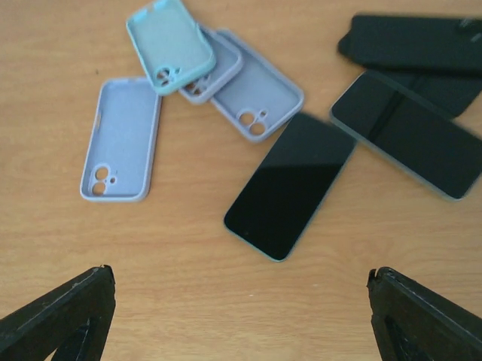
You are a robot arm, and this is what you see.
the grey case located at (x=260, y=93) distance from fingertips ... 26.5 cm
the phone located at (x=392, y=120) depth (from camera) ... 29.1 cm
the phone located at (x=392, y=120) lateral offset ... right: 14.9 cm
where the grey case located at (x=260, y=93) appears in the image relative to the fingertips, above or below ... above
